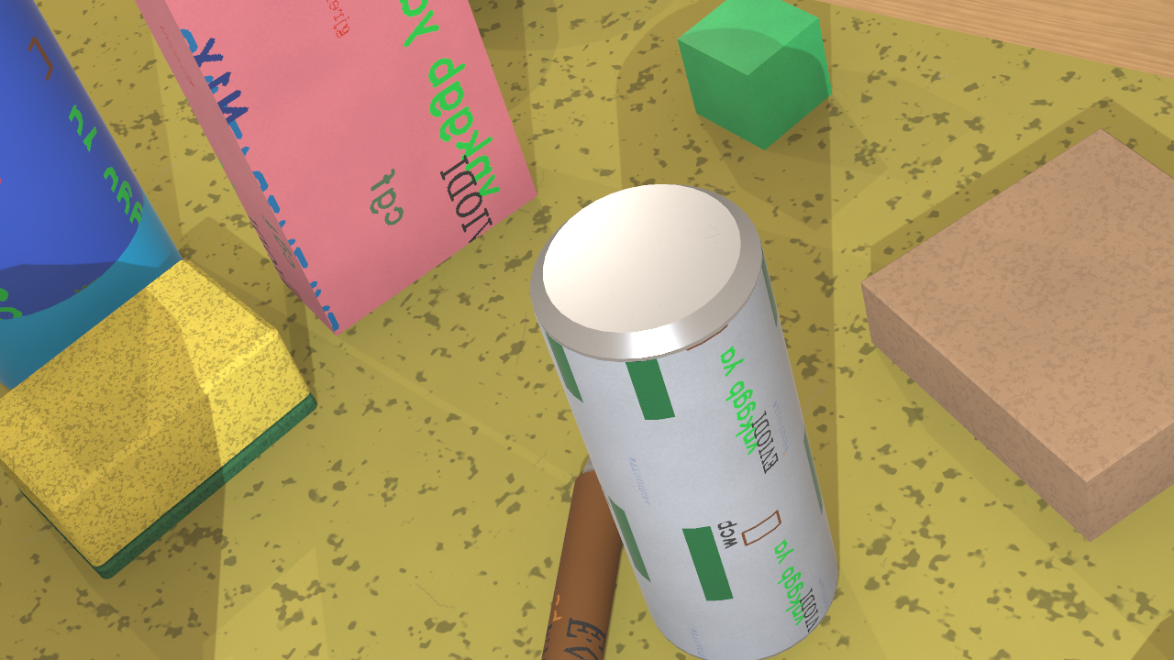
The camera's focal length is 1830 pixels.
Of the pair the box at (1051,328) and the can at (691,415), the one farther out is the box.
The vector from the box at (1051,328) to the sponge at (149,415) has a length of 263mm.
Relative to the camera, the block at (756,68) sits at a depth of 592mm.
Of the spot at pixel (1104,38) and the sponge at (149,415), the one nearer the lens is the sponge at (149,415).
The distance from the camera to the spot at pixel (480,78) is 583mm.
